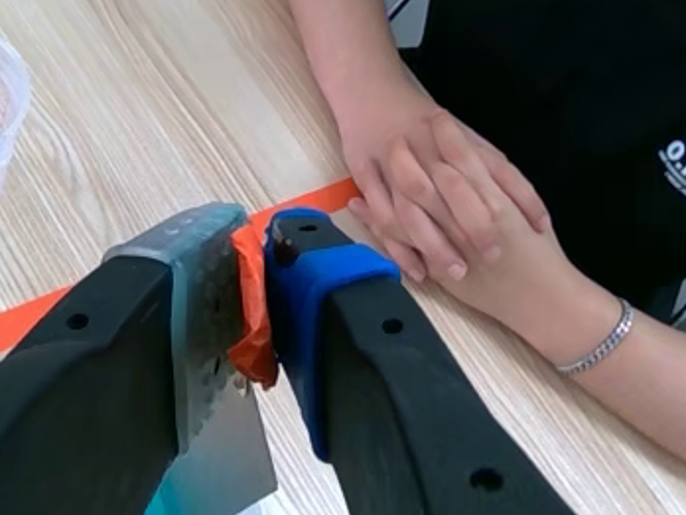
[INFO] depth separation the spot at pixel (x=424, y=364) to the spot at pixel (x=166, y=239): 0.027 m
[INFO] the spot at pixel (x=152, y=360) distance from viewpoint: 0.100 m
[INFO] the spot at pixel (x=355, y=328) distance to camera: 0.091 m
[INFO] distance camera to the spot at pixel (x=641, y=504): 0.526 m
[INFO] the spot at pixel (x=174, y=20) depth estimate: 0.558 m
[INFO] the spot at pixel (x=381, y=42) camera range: 0.571 m
